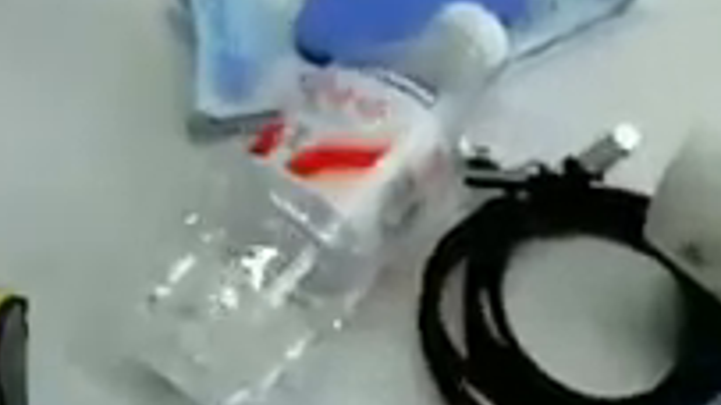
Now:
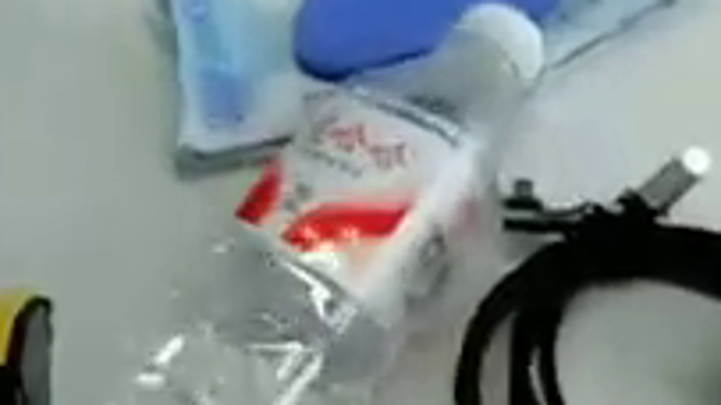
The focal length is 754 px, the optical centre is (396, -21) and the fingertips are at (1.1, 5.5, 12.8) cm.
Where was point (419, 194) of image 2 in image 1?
[396, 140]
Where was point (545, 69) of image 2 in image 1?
[507, 60]
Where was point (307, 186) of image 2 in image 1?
[305, 128]
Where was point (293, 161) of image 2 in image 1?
[293, 113]
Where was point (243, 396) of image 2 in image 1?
[238, 310]
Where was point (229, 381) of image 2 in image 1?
[226, 298]
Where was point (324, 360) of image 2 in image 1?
[309, 281]
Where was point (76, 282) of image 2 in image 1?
[90, 227]
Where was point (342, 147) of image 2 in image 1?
[334, 102]
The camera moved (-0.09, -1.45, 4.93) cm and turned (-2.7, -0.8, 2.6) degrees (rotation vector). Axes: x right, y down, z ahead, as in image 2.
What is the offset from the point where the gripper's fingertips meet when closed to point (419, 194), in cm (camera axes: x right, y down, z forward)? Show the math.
In image 1: (396, 140)
Lens distortion: small
With the camera's turn undone = (396, 140) rotated by (2.7, 0.8, -2.6) degrees = (413, 103)
Disparity in y = 103 - 194 = -91 px
Pixels from centre = 103 - (-21) = 124 px
Depth = (focal length * move down - pixels from centre * move ahead) / disparity = (754 * (-1.45) - 124 * 4.93) / (-91) = (-1093.3 - 611.32) / (-91) = -1704.62 / (-91) = 18.7 cm
Right of the camera ~ 0.6 cm
Down from the camera ~ 5.5 cm
From the fingertips = (right, down, depth) - fingertips = (0.6, 5.5, 18.7) - (1.1, 5.5, 12.8) = (-0.5, 0.0, 5.9) cm
Between the fingers? no
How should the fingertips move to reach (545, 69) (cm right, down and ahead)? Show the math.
In image 1: (507, 60)
Lens distortion: small
With the camera's turn undone = (507, 60) rotated by (2.7, 0.8, -2.6) degrees = (520, 19)
Disparity in y = 19 - 69 = -50 px
Pixels from centre = 19 - (-21) = 40 px
Depth = (focal length * move down - pixels from centre * move ahead) / disparity = (754 * (-1.45) - 40 * 4.93) / (-50) = (-1093.3 - 197.2) / (-50) = -1290.5 / (-50) = 25.8 cm
Right of the camera = (x - centre x) * depth / focal length = (545 - 396) * 25.8 / 754 = 5.1 cm
Down from the camera = (y - centre y) * depth / focal length = (69 - (-21)) * 25.8 / 754 = 3.1 cm
From the fingertips = (right, down, depth) - fingertips = (5.1, 3.1, 25.8) - (1.1, 5.5, 12.8) = (4.0, -2.4, 13.0) cm
Between the fingers? no
